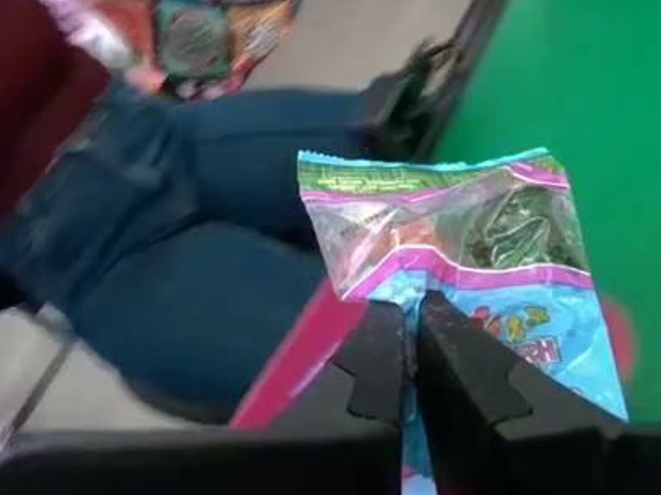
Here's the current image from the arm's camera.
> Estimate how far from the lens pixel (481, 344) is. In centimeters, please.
7.8 cm
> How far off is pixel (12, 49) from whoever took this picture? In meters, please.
0.546 m
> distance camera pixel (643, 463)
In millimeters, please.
34 mm
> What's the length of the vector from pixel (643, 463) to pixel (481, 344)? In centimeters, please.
4.4 cm
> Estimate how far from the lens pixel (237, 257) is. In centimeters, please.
60.4 cm
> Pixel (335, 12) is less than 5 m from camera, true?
yes
